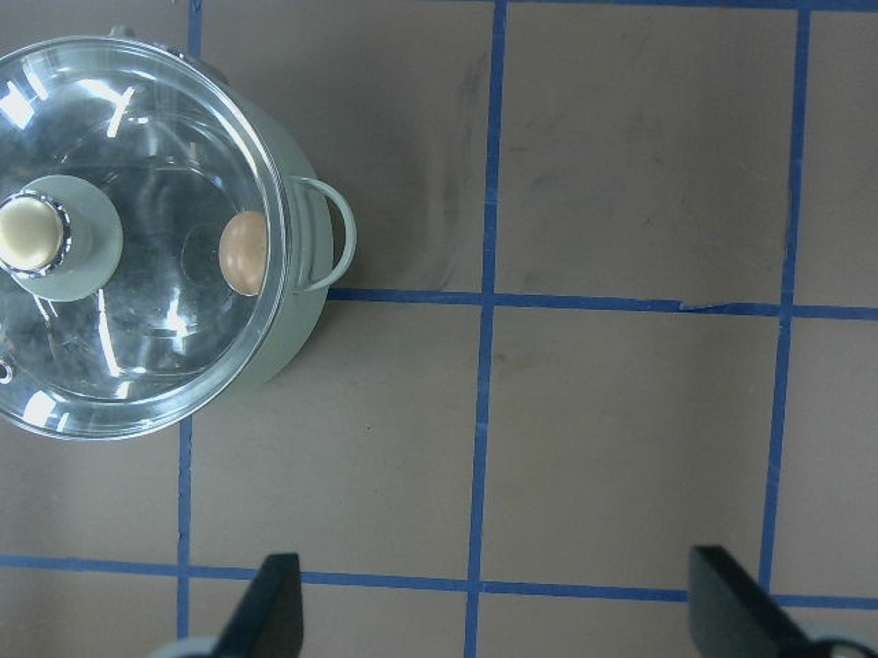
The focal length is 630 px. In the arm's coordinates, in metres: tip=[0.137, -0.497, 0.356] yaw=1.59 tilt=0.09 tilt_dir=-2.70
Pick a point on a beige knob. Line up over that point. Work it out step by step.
Beige knob: pixel (32, 229)
Going straight down, the gripper lands at: (475, 395)
Error right in the picture ≈ -0.219 m
Error up in the picture ≈ 0.109 m
Picture right, in the arm's axes = (cos(yaw), sin(yaw)) = (cos(1.59), sin(1.59)) = (-0.019, 1.000)
Picture up, in the arm's axes = (-sin(yaw), cos(yaw)) = (-1.000, -0.019)
Move = error right × picture right + error up × picture up = -0.219 × (-0.019, 1.000) + 0.109 × (-1.000, -0.019) = (-0.105, -0.221) m
Goal = tip + move = (0.137, -0.497) + (-0.105, -0.221) = (0.032, -0.718) m
Distance to move = √((-0.105)² + (-0.221)²) = 0.245 m
Lined up to begin with (within 0.02 m)? 0.245 ≥ 0.02, so no
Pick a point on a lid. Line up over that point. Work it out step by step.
Lid: pixel (132, 158)
Going straight down, the gripper lands at: (475, 395)
Error right in the picture ≈ -0.243 m
Error up in the picture ≈ 0.181 m
Picture right, in the arm's axes = (cos(yaw), sin(yaw)) = (cos(1.59), sin(1.59)) = (-0.019, 1.000)
Picture up, in the arm's axes = (-sin(yaw), cos(yaw)) = (-1.000, -0.019)
Move = error right × picture right + error up × picture up = -0.243 × (-0.019, 1.000) + 0.181 × (-1.000, -0.019) = (-0.176, -0.246) m
Goal = tip + move = (0.137, -0.497) + (-0.176, -0.246) = (-0.039, -0.743) m
Distance to move = √((-0.176)² + (-0.246)²) = 0.302 m
Lined up to begin with (within 0.02 m)? 0.302 ≥ 0.02, so no
